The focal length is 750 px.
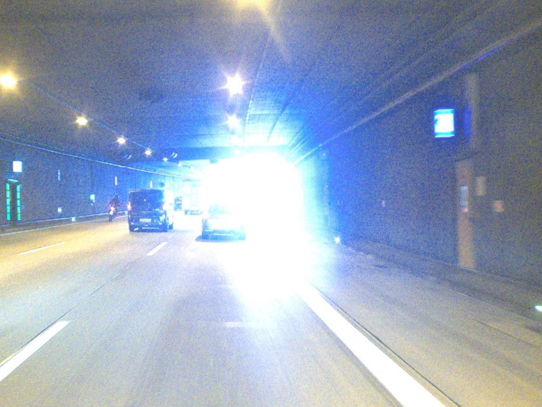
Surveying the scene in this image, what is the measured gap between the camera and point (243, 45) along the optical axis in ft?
60.0

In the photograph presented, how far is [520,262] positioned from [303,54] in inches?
342

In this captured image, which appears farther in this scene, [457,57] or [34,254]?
[34,254]

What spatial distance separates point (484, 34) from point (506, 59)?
1199 mm

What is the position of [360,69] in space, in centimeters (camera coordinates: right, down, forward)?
(264, -380, 2252)

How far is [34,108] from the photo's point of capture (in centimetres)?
2856

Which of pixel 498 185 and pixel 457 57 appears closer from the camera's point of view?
pixel 498 185

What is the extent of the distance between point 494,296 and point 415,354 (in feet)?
15.8

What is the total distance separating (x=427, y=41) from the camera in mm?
16054

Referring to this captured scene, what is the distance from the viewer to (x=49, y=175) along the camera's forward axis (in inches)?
1782

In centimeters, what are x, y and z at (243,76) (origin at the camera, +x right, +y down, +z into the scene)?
(-86, -371, 2301)

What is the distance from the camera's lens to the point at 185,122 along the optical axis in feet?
118

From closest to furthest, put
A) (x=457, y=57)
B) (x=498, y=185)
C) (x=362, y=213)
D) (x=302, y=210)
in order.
1. (x=498, y=185)
2. (x=457, y=57)
3. (x=362, y=213)
4. (x=302, y=210)

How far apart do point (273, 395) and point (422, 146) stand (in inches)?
568

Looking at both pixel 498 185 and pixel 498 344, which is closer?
pixel 498 344

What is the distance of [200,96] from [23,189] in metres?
16.9

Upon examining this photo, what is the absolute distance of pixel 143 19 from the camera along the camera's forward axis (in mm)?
14749

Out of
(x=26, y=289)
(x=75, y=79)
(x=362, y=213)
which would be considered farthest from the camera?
(x=362, y=213)

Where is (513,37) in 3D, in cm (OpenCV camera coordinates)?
(400, -262, 1270)

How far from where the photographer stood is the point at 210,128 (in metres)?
39.7

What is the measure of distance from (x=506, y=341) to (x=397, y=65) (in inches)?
442

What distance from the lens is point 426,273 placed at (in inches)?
627

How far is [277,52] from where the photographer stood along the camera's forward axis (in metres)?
19.4
